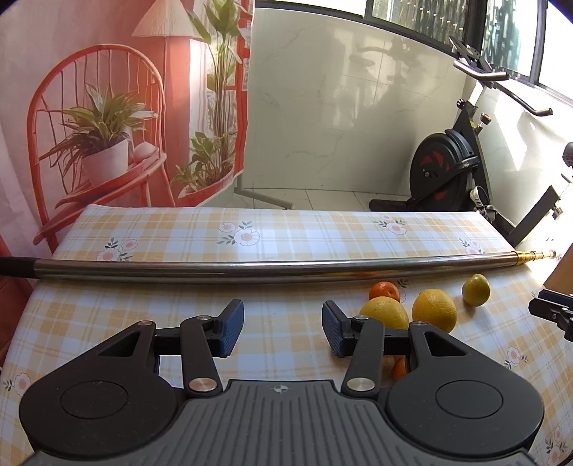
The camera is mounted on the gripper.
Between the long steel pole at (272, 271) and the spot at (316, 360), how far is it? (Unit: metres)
0.116 m
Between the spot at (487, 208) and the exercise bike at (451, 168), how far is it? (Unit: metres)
0.394 m
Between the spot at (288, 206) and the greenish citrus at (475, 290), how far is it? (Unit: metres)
1.120 m
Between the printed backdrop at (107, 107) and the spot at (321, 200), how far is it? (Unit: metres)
1.187 m
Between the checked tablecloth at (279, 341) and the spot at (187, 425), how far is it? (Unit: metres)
0.236 m
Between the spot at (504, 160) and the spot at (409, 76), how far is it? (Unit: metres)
0.671 m
